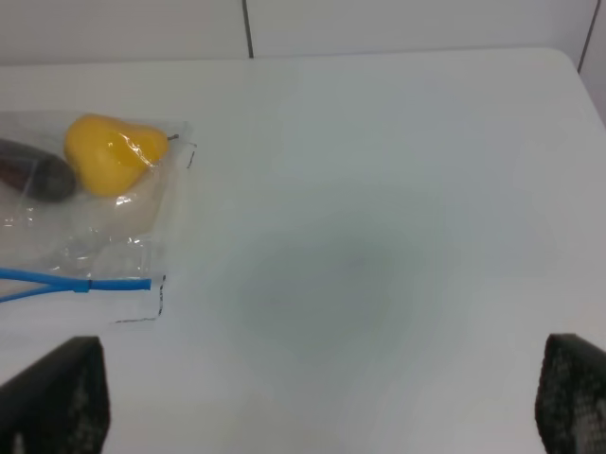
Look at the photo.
What's the sideways correction so the jaws line up with the yellow fruit? (in cm) Reply in plain English.
=> The arm's lateral step to align the jaws with the yellow fruit is 16.7 centimetres left.
Determine if the end effector, advanced 20 centimetres along its pointing direction, would still be short of the yellow fruit. (Y/N)
=> Y
